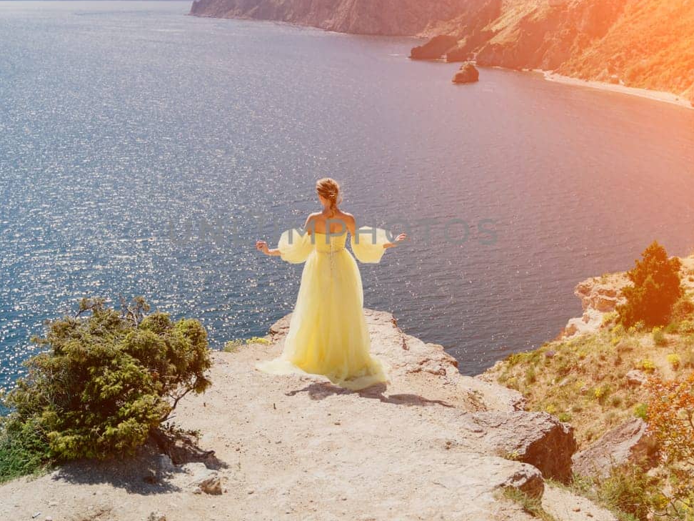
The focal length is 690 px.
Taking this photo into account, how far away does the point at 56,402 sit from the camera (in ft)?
31.8

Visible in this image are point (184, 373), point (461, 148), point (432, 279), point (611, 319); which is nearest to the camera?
point (184, 373)

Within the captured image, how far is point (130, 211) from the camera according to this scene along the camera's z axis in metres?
46.2

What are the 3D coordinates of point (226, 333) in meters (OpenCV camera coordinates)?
(-5.67, 3.41, 32.60)

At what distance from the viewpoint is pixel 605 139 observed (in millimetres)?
74477

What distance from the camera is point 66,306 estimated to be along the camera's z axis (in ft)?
107

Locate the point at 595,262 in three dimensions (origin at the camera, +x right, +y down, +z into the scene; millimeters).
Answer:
(15268, 105, 42964)

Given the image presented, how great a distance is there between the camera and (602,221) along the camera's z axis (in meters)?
49.6

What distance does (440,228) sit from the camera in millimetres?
47178

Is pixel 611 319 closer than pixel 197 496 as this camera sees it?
No

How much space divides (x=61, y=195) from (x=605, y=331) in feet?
122

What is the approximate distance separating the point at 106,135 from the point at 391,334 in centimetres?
5885

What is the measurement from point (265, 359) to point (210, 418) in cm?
361

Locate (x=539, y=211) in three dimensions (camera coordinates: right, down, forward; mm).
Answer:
(14147, -3601, 51212)

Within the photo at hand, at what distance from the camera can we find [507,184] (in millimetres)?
57354

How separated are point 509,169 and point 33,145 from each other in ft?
142

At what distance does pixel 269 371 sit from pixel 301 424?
247 cm

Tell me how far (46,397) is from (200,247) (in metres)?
32.2

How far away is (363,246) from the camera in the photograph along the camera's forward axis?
13037 mm

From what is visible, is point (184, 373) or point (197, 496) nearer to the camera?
point (197, 496)

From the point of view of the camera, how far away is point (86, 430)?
918 cm

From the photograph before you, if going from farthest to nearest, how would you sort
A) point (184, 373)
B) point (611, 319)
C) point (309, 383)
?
point (611, 319) → point (309, 383) → point (184, 373)

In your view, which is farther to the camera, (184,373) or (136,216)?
(136,216)
